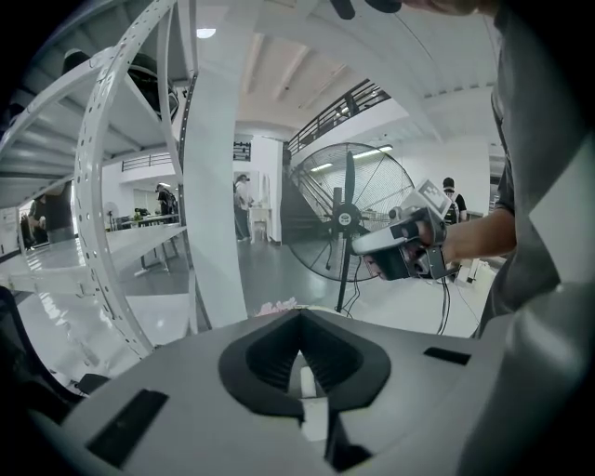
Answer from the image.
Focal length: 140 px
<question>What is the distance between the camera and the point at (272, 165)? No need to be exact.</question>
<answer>2.7 m.</answer>
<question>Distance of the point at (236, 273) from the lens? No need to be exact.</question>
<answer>0.7 m.</answer>
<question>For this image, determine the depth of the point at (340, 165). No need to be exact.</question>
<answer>0.7 m.</answer>
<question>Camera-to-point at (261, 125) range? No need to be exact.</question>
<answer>3.6 m.</answer>
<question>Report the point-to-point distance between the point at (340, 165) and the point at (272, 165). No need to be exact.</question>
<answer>2.4 m.</answer>
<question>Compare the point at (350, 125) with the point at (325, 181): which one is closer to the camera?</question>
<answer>The point at (325, 181).</answer>
